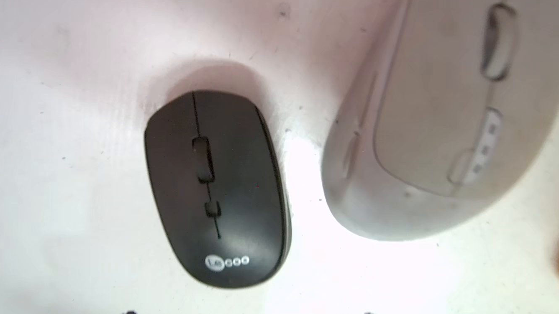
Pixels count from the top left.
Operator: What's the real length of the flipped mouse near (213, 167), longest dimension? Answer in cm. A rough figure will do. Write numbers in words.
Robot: nine centimetres
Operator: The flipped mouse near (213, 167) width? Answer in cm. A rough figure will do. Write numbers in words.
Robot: five centimetres
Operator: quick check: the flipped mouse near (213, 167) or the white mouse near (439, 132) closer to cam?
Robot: the white mouse
